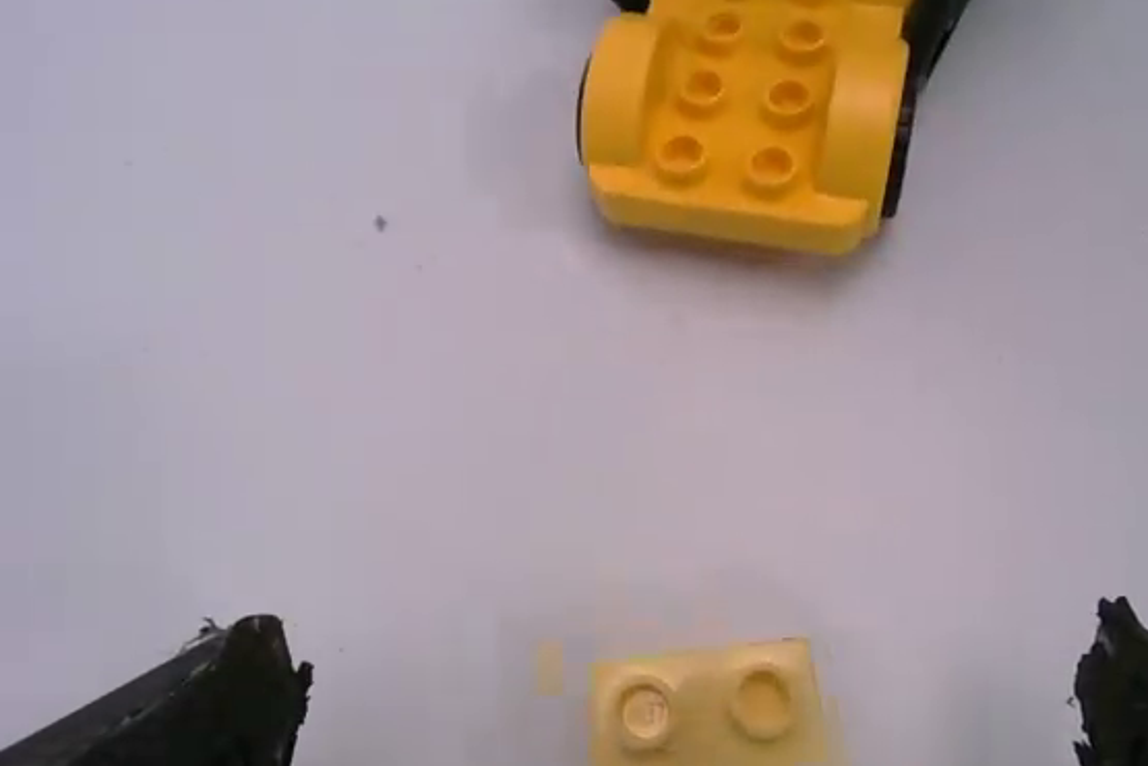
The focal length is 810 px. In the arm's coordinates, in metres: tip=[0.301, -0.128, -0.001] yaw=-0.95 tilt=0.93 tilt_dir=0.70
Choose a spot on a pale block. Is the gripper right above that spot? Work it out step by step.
Pale block: pixel (702, 756)
Spot straight below the gripper: (699, 683)
Error right in the picture ~ 0.000 m
Error up in the picture ~ -0.009 m
Picture right, in the arm's axes = (cos(yaw), sin(yaw)) = (cos(-0.95), sin(-0.95)) = (0.582, -0.813)
Picture up, in the arm's axes = (-sin(yaw), cos(yaw)) = (0.813, 0.582)
Move = error right * picture right + error up * picture up = 0.000 * (0.582, -0.813) + (-0.009) * (0.813, 0.582) = (-0.007, -0.005) m
New position = tip + move = (0.301, -0.128) + (-0.007, -0.005) = (0.294, -0.133) m
Length of the move = sqrt((-0.007)**2 + (-0.005)**2) = 0.009 m
Lined up (within 0.02 m)? 0.009 < 0.02, so yes
